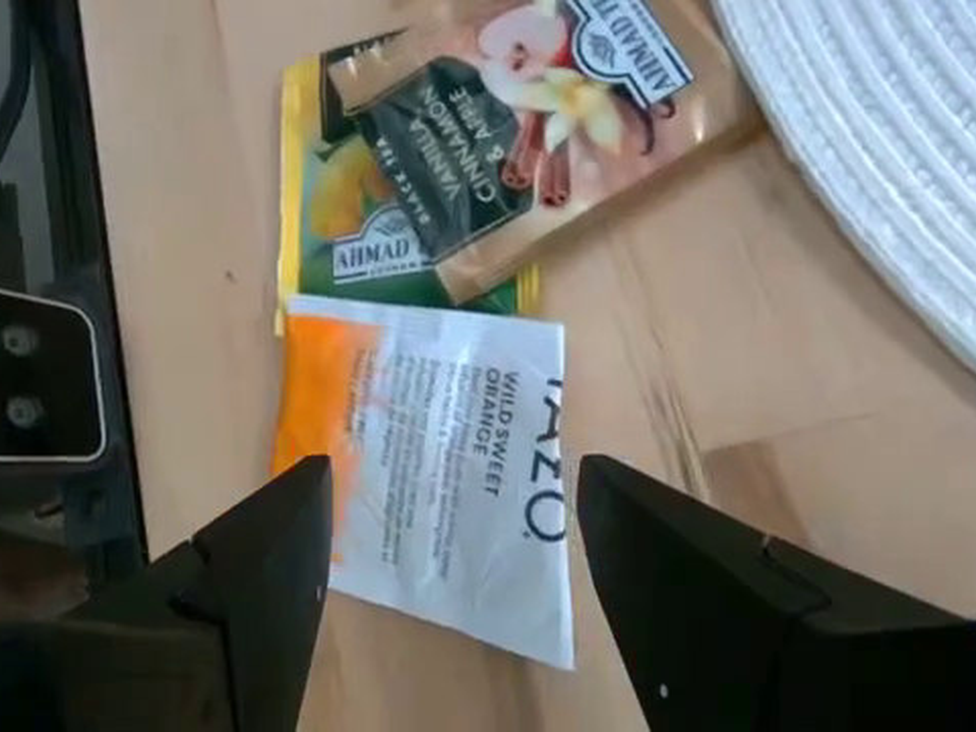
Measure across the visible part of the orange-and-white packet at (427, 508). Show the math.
Real size ≈ 6.7 cm
Edges: (419, 616), (442, 310)
Apparent size = √((442 − 419)² + (616 − 310)²) = 307 px
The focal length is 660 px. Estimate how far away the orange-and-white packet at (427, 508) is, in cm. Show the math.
Distance from the camera = focal length × real size ÷ apparent size = 660 × 6.7 ÷ 307 = 14.4 cm
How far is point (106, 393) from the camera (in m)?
0.177
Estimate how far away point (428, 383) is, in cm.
14.7
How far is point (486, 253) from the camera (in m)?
0.142
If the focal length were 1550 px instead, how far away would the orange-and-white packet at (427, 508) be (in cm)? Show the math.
Distance from the camera = focal length × real size ÷ apparent size = 1550 × 6.7 ÷ 307 = 33.8 cm
